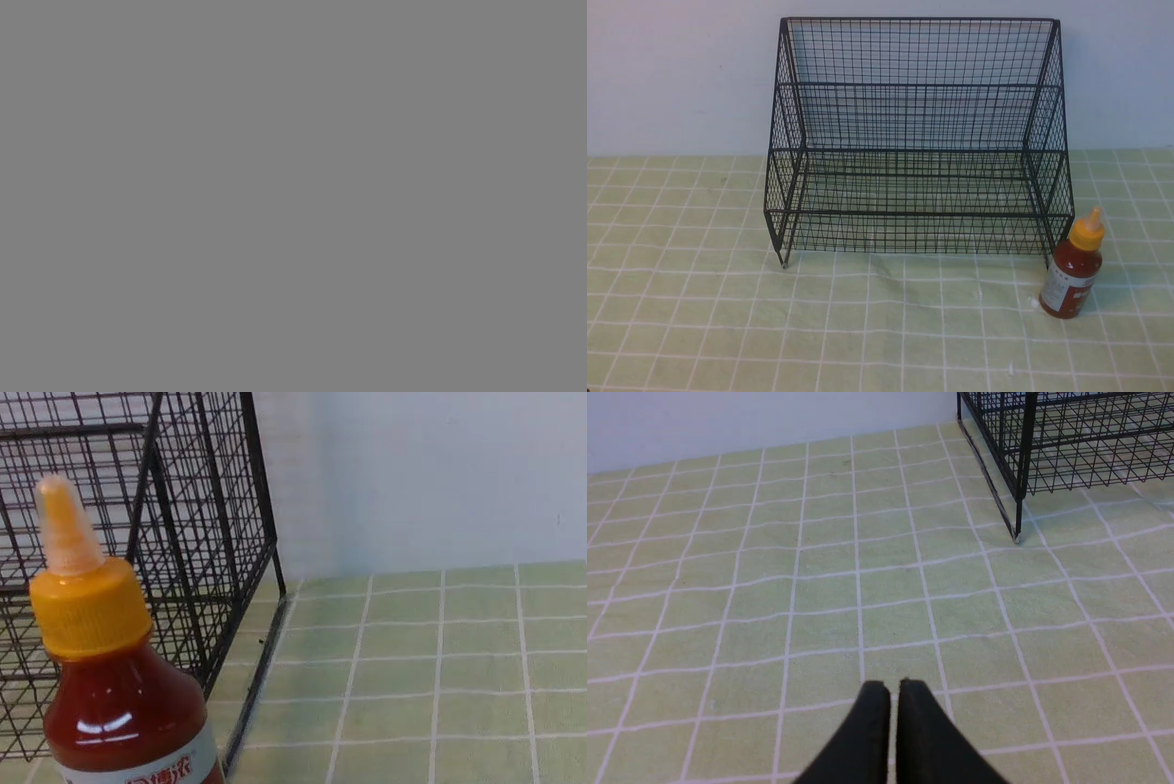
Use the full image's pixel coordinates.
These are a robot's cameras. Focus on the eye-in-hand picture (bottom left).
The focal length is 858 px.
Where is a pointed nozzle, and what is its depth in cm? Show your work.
Location: (70, 528)
Edges: (42, 478), (81, 574)
Apparent size = sqrt((81 - 42)^2 + (574 - 478)^2) = 104 px
Real size ≈ 2.9 cm
Depth = focal length * real size / apparent size = 858 * 2.9 / 104 = 23.9 cm
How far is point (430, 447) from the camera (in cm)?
52.7
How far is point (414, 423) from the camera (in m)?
0.518
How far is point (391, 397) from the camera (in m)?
0.508
